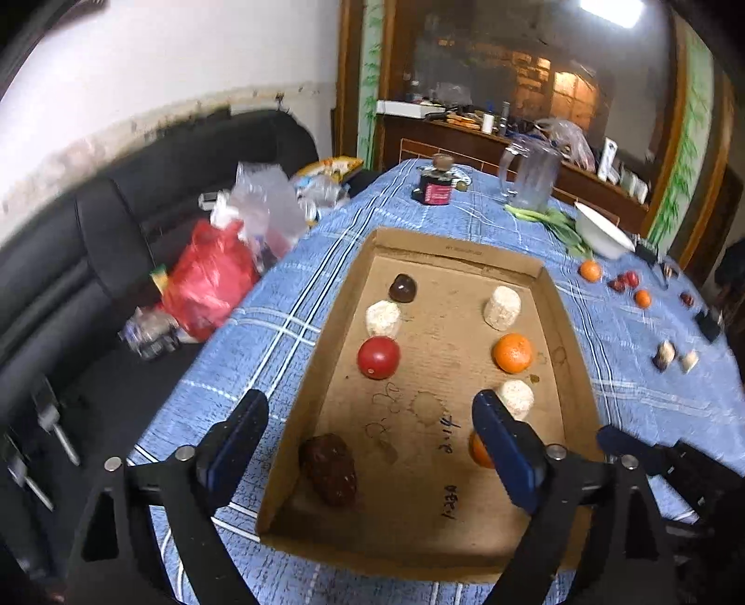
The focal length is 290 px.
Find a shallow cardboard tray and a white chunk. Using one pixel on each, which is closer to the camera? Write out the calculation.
Shallow cardboard tray: pixel (459, 254), depth ≈ 30.3 cm
White chunk: pixel (383, 319), depth ≈ 22.4 cm
Compare the depths: 22.4 < 30.3
Answer: white chunk
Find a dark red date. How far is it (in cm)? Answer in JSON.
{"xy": [328, 470], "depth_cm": 13.8}
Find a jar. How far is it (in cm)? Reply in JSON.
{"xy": [438, 186], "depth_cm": 42.6}
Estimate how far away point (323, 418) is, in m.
0.18
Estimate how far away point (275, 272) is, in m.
0.29
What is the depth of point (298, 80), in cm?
108.6
